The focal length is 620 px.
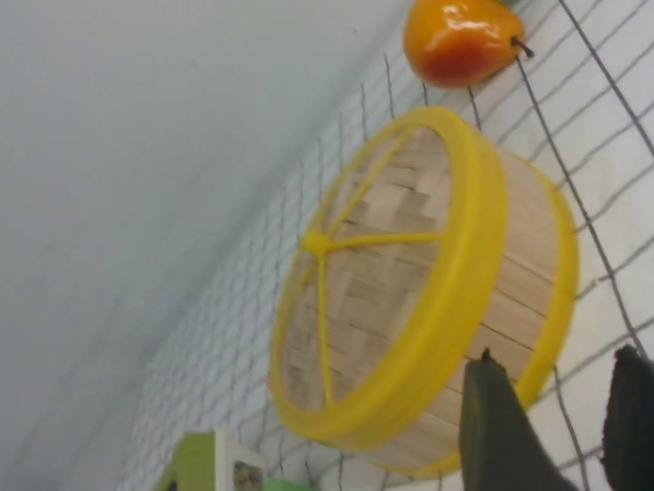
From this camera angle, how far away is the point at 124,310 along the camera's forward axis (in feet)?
3.315

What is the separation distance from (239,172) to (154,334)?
1.093 feet

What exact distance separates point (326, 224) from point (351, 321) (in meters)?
0.089

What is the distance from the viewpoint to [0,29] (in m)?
0.755

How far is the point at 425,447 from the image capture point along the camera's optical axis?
1.115ft

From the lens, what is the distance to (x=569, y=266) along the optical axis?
1.131 ft

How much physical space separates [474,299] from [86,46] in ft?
2.165

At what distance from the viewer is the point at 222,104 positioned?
2.788 feet

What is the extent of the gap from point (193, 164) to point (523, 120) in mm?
548

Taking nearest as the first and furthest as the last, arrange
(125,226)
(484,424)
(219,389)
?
1. (484,424)
2. (219,389)
3. (125,226)

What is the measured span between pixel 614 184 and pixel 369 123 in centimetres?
40.6

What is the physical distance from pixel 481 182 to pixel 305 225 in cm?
46.4

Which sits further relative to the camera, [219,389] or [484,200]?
[219,389]

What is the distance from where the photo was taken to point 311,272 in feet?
1.382

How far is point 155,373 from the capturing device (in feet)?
3.547

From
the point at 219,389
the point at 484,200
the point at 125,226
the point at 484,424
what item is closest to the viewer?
the point at 484,424

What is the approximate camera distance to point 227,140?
88.2 centimetres

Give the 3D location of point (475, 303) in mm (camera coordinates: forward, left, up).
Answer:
(314, -75, -29)

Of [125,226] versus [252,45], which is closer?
[252,45]

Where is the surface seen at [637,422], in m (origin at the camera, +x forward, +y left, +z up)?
(0.097, -0.048, -0.027)

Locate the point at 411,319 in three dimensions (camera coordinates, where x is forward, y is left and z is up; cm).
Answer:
(31.5, -4.3, -3.7)

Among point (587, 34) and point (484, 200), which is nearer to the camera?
point (484, 200)

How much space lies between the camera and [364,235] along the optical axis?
1.248ft
